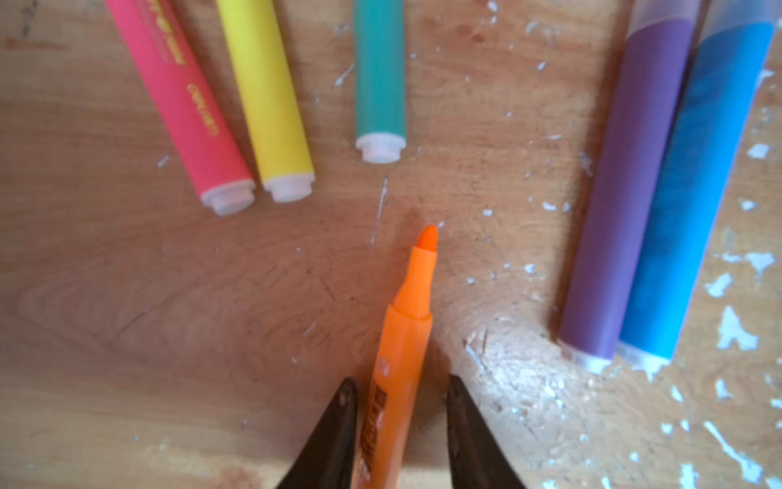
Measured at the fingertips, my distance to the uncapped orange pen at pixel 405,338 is 25 mm.
